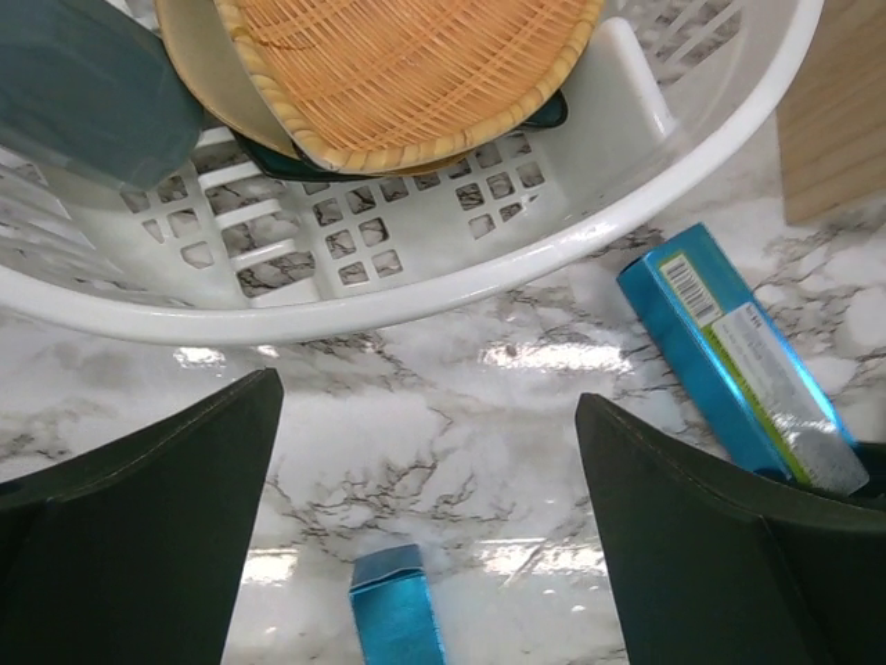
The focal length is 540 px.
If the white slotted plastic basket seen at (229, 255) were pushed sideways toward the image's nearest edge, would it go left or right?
Left
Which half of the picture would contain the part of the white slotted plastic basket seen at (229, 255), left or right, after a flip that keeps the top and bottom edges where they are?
Right
